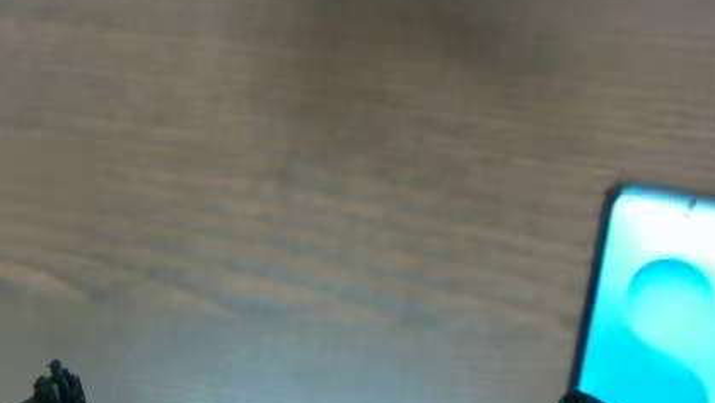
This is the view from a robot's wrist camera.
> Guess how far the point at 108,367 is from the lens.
27.1 centimeters
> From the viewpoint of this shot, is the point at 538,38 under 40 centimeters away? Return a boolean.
True
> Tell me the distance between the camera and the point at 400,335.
27.9 centimeters
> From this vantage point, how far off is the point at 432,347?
27.9 centimeters
